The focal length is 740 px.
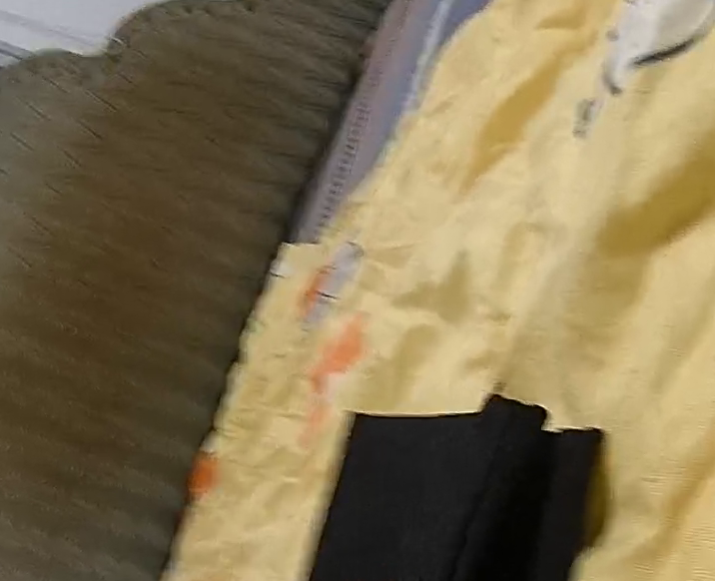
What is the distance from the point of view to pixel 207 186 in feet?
5.544

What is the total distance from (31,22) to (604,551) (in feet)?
6.758

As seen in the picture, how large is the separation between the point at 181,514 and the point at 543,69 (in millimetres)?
1217

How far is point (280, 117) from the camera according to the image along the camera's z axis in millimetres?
1858

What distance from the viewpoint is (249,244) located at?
5.459 ft

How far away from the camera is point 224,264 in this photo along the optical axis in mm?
1616

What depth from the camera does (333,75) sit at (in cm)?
198.6

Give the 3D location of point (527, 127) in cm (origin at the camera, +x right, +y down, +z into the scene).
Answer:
(7.5, -7.6, 32.7)

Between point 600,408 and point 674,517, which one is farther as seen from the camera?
point 600,408

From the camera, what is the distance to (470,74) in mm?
423

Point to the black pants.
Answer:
[466, 510]

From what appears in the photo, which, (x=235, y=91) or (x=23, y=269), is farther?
(x=235, y=91)

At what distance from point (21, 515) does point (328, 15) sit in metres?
1.570

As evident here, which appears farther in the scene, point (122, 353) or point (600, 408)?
point (122, 353)

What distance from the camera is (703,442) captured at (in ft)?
0.436

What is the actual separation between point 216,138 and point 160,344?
1.819 ft

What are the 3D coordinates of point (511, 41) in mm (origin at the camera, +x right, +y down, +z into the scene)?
(75, -131, 366)

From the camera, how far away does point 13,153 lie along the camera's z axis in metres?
1.569
